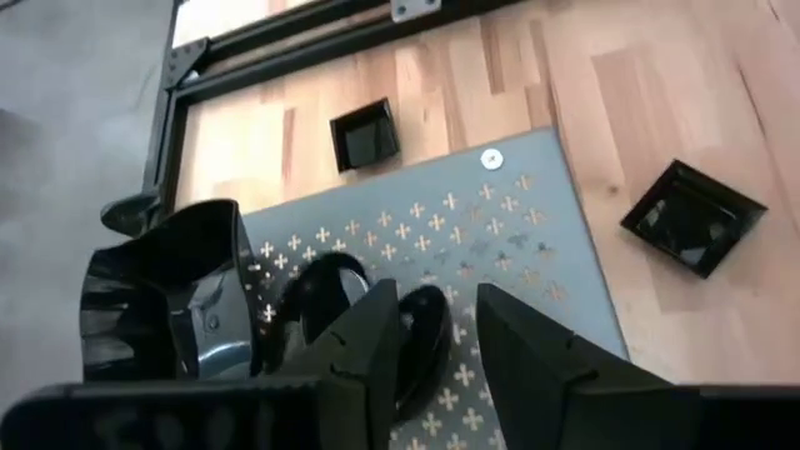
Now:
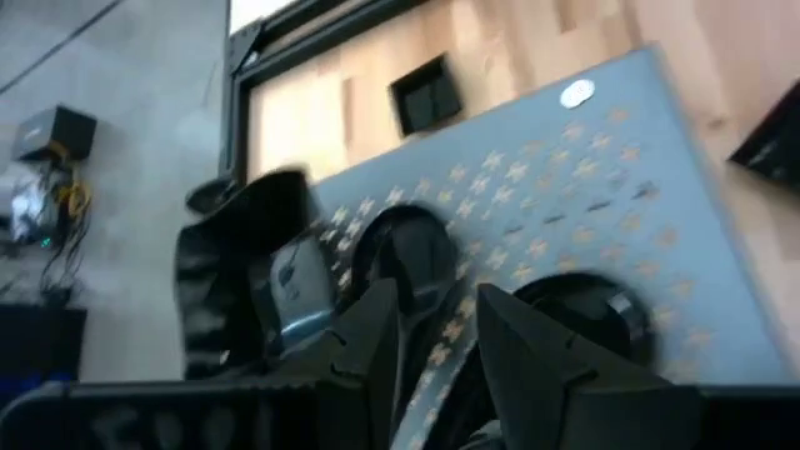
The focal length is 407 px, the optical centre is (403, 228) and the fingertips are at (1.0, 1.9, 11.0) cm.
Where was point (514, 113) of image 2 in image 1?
[440, 169]
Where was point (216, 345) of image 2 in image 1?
[123, 374]
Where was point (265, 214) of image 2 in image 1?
[192, 242]
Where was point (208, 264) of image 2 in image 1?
[120, 288]
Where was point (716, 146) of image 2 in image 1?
[609, 213]
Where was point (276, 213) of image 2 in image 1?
[204, 242]
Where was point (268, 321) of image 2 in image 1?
[184, 350]
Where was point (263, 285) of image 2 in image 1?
[182, 314]
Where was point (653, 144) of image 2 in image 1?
[551, 211]
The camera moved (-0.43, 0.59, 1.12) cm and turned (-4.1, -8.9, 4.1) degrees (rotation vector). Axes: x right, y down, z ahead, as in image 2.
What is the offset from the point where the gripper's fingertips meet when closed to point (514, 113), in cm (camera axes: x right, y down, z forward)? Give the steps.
Same point in image 1: (440, 169)
Lens distortion: small, but the point shifts too little to triangulate reliably
Depth by eye ≈ 16.8 cm
Right of the camera = (x - centre x) * depth / focal length = (514 - 403) * 16.8 / 407 = 4.6 cm
Down from the camera = (y - centre y) * depth / focal length = (113 - 228) * 16.8 / 407 = -4.7 cm
Offset = (right, down, depth) - fingertips = (4.6, -4.7, 16.8) - (1.0, 1.9, 11.0) = (3.6, -6.6, 5.8) cm
Between the fingers? no
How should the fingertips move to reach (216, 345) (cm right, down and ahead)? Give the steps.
Same point in image 1: (123, 374)
Lens distortion: small
Corrected for the turn = (123, 374) rotated by (4.1, 8.9, -4.1) degrees = (221, 347)
Parallax in x = 221 - 216 = 5 px, too small to triangulate
Depth by eye ≈ 18.1 cm
Right of the camera = (x - centre x) * depth / focal length = (216 - 403) * 18.1 / 407 = -8.3 cm
Down from the camera = (y - centre y) * depth / focal length = (345 - 228) * 18.1 / 407 = 5.2 cm
Offset = (right, down, depth) - fingertips = (-8.3, 5.2, 18.1) - (1.0, 1.9, 11.0) = (-9.3, 3.3, 7.1) cm
Between the fingers? no
